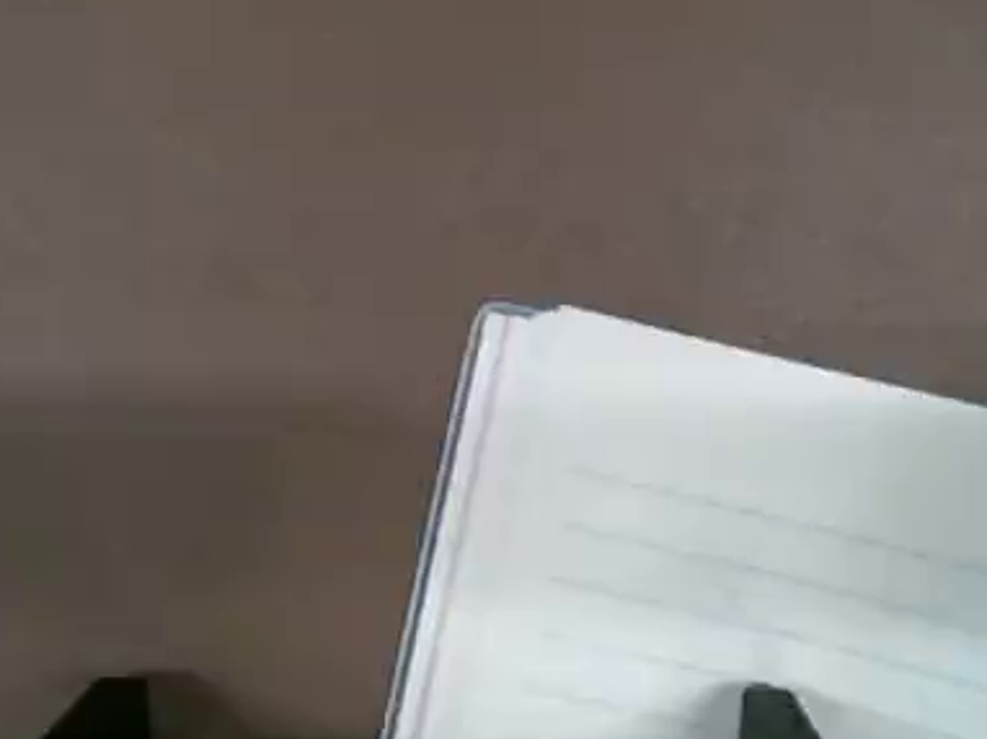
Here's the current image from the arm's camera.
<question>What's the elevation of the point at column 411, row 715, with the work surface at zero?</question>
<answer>Around 0.0 cm.</answer>
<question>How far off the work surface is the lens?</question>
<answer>Around 14.7 cm.</answer>
